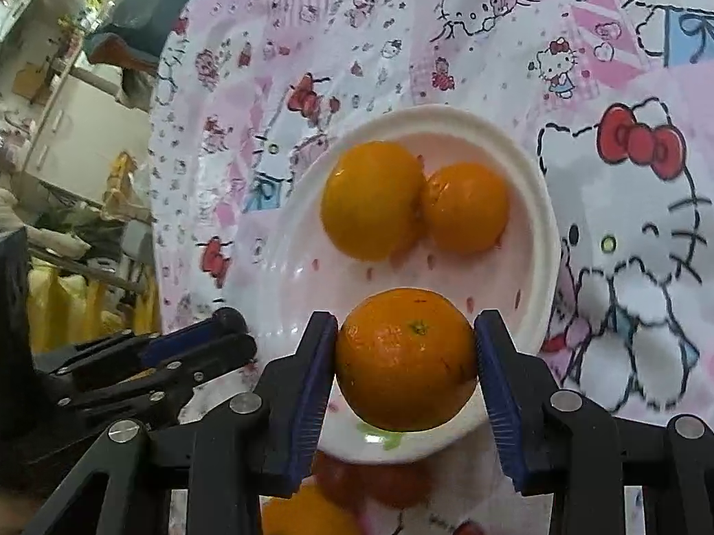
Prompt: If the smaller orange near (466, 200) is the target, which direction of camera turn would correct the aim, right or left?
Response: right

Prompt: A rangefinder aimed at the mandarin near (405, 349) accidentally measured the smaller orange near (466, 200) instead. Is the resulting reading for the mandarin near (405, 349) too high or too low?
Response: too high

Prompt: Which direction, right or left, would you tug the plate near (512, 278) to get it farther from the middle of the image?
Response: right

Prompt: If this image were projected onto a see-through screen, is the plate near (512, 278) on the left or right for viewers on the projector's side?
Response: right

